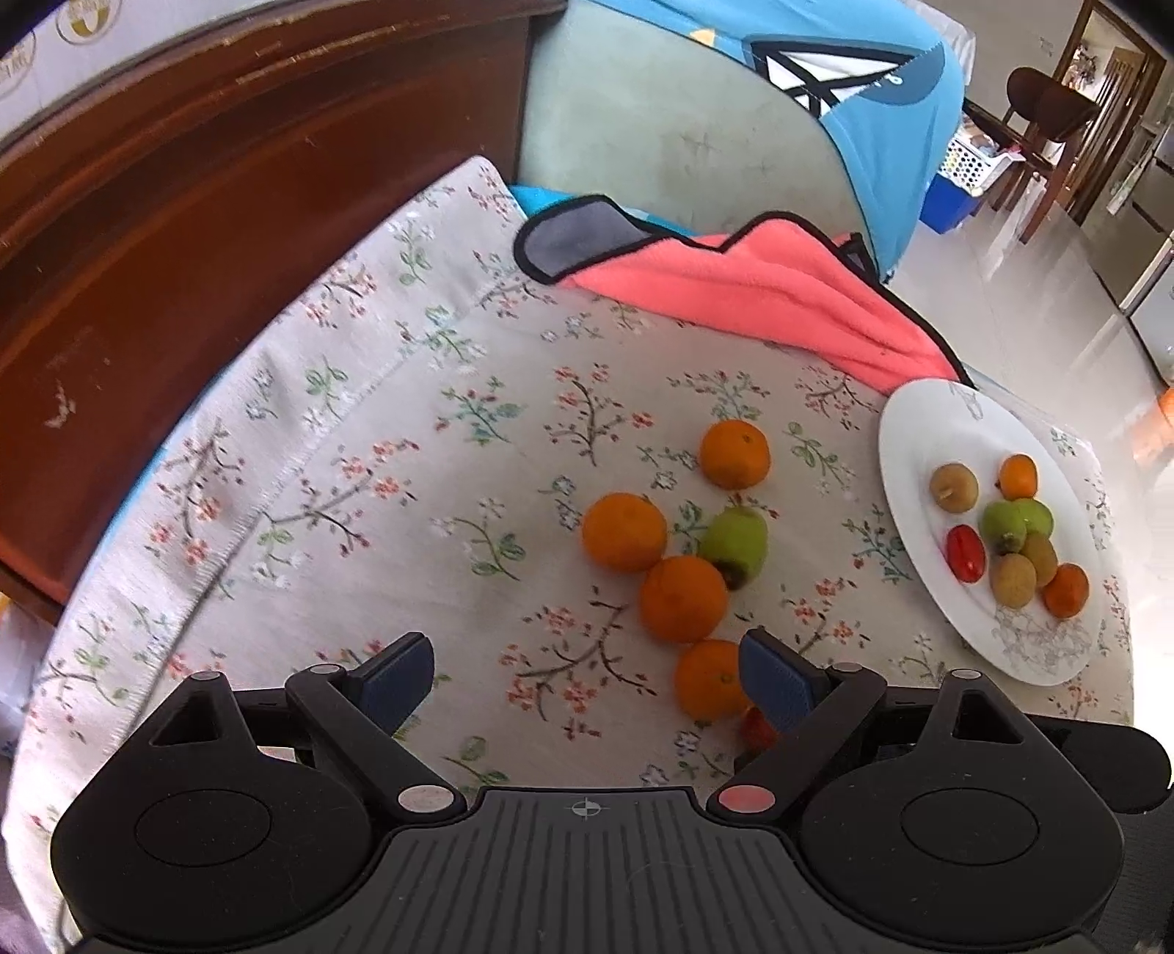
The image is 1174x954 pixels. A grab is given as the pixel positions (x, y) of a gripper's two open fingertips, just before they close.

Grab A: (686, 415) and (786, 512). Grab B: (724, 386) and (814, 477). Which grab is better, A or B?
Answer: A

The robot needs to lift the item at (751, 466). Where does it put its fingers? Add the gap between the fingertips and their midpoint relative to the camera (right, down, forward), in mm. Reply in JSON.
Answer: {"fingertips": [[663, 461], [787, 465]], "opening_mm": 64, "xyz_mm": [65, -21, 248]}

